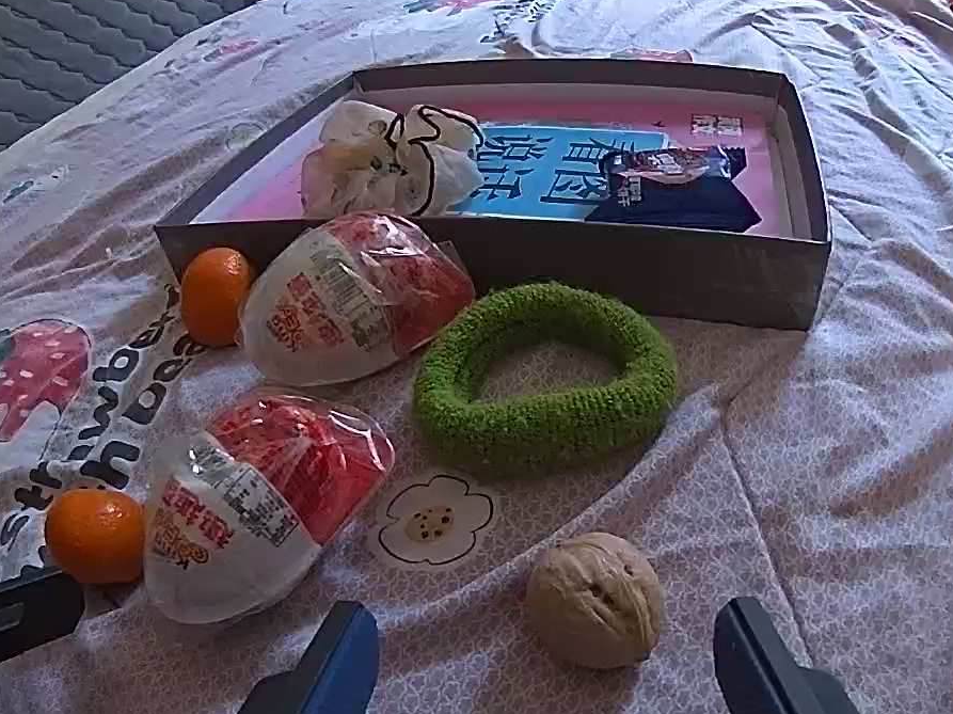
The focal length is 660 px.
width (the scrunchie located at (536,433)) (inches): 3.1
